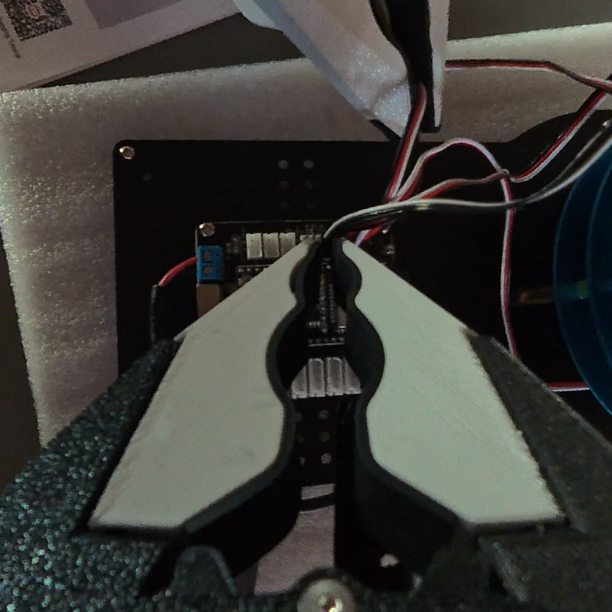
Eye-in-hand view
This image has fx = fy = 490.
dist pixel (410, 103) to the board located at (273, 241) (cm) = 6
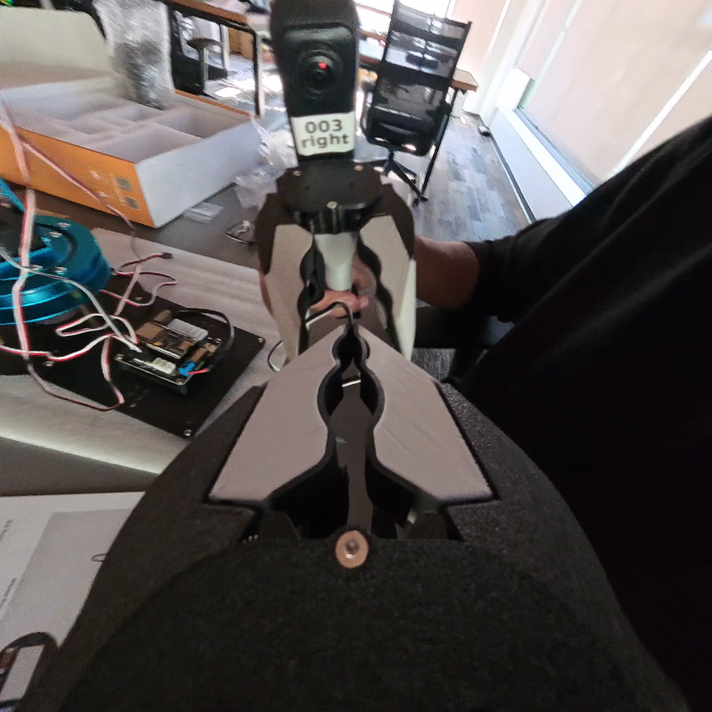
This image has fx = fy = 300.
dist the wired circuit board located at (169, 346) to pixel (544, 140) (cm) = 406
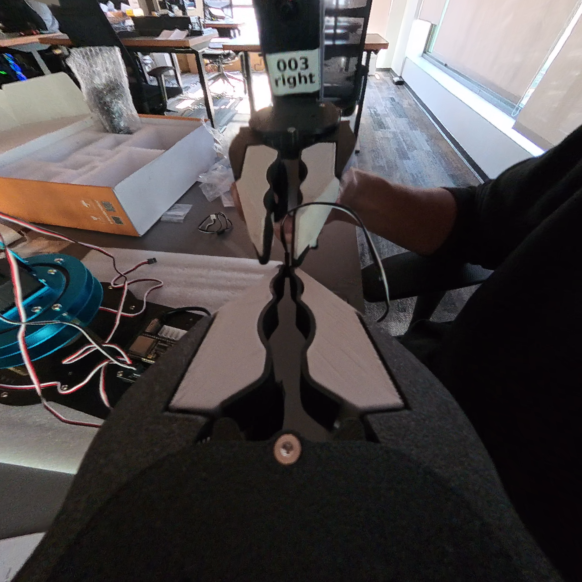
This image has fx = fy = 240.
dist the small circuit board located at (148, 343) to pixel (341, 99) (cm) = 239
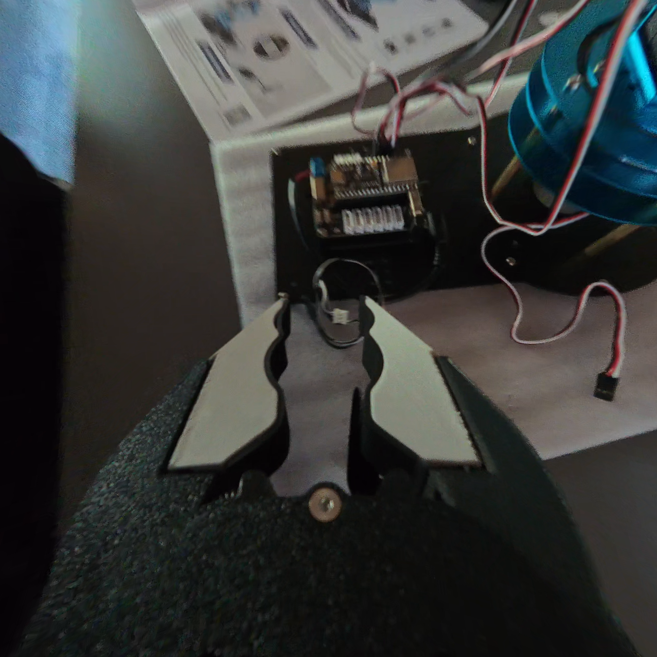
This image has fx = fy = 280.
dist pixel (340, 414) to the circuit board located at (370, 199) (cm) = 13
